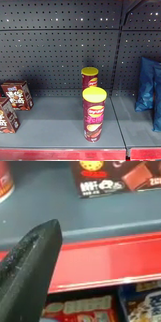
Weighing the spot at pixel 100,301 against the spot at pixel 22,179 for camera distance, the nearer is the spot at pixel 22,179.
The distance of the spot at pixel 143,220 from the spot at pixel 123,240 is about 2.6 cm.
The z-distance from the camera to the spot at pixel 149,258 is 29.8 cm.
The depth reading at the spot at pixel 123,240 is 30.0 cm.
